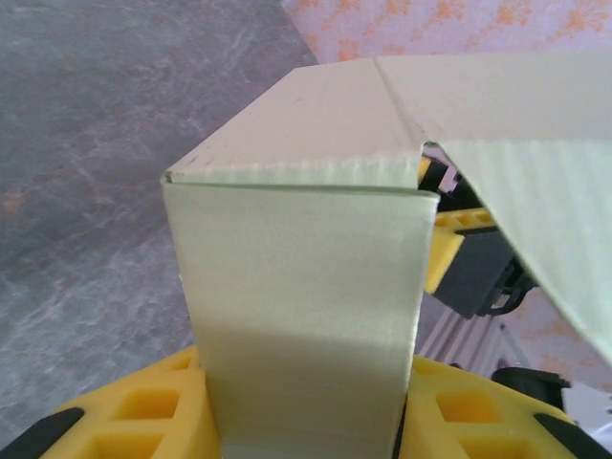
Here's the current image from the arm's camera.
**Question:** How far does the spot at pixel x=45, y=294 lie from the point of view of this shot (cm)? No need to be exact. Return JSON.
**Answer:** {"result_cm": 27}

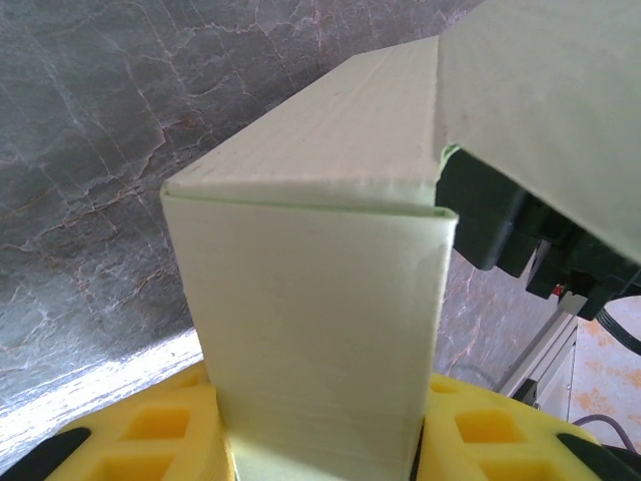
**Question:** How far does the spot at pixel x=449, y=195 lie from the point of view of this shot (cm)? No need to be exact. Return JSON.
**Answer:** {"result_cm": 15}

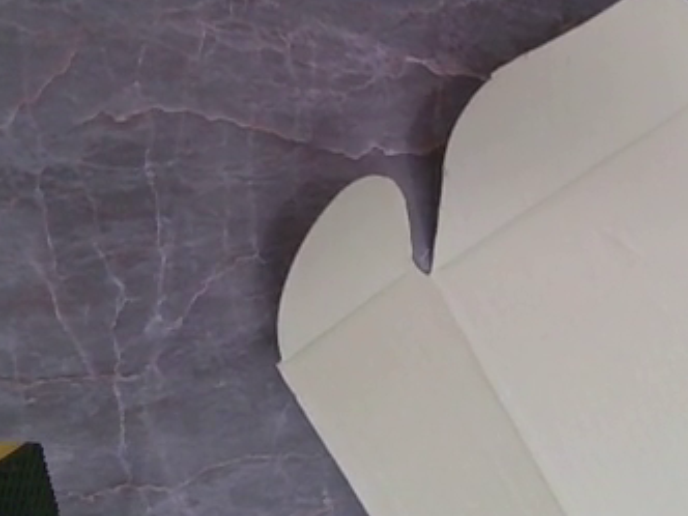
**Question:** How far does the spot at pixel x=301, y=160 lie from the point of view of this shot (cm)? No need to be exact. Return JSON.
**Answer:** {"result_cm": 18}

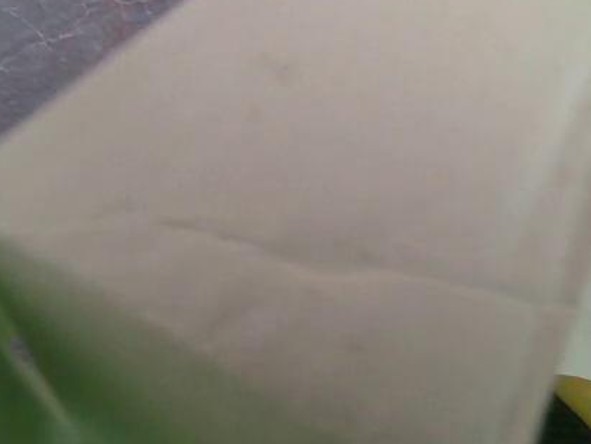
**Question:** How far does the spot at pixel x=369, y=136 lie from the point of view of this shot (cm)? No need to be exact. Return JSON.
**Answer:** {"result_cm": 4}

